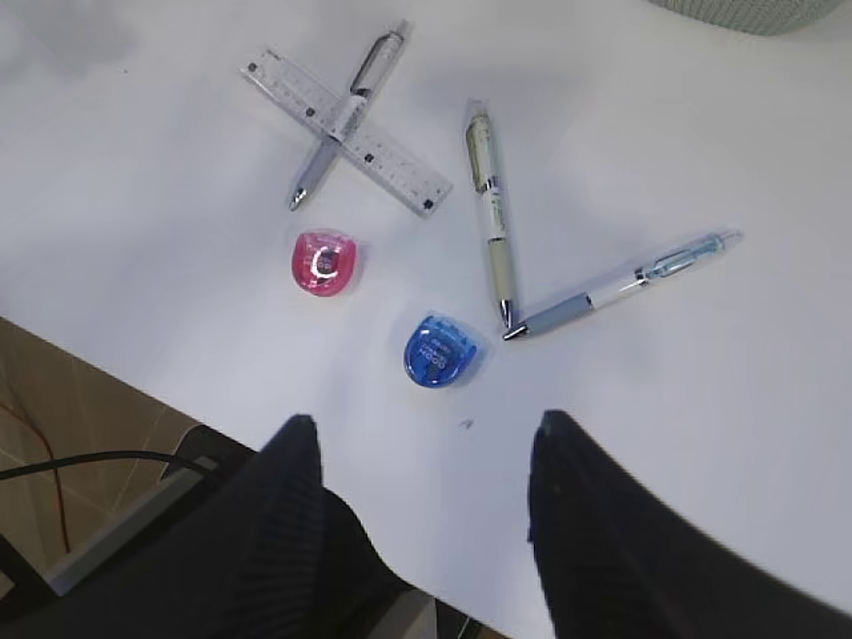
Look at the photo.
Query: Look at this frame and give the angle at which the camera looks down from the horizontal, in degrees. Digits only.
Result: 78
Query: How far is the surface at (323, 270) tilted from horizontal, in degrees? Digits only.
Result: 8
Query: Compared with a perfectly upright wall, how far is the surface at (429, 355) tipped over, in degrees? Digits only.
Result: 89
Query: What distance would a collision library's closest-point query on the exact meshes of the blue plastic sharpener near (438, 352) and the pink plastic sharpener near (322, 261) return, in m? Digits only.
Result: 0.055
